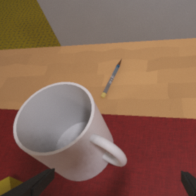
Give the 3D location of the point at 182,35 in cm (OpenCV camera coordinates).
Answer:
(30.0, -22.5, 69.7)

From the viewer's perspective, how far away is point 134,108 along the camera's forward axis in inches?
13.08

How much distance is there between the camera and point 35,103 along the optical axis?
26.8 cm

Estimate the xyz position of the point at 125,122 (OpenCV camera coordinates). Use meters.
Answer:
(0.043, 0.038, 0.322)

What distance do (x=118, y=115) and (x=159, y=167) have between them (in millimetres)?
101

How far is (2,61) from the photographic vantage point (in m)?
0.492

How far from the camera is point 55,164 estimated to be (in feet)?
0.764

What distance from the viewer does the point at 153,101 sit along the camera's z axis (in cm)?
32.9

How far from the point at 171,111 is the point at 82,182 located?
0.162 metres

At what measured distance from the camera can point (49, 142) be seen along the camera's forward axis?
0.311 m

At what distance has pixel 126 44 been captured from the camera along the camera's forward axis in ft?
1.387

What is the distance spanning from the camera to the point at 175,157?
27.2 cm

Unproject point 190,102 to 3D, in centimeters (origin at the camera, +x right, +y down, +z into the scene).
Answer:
(14.5, 0.8, 31.0)

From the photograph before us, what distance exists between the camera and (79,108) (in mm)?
305
